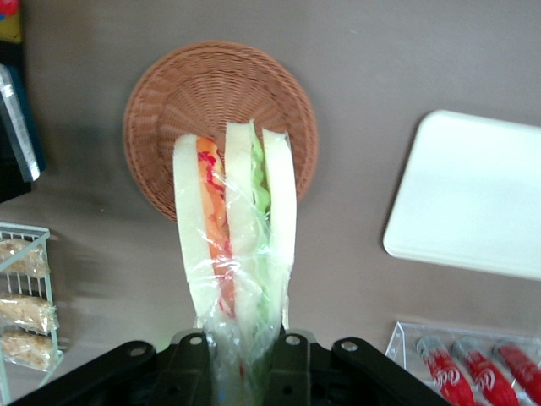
### Can you tell how far point x=294, y=120 is from the camera, in cm? A rough figure will do.
About 50 centimetres.

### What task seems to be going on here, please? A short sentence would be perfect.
The gripper seems to be moving a wrapped sandwich over or into the round wicker basket.

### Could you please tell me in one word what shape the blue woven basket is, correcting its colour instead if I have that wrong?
Brown

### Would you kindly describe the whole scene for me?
Seen from above, a grey surface holds a round wicker basket, a white rectangular tray, a clear container of red items with white lettering, and a pale rack of wrapped food. Black gripper fingers reach in from the bottom edge, with a plastic-wrapped sandwich in front of them. Part of a dark object with blue and yellow areas shows at the upper left.

### Work out how much farther point x=41, y=175 lies from the camera than the sandwich at x=235, y=227 does. (Unit: cm) A rough figure will do.
That's about 44 centimetres.

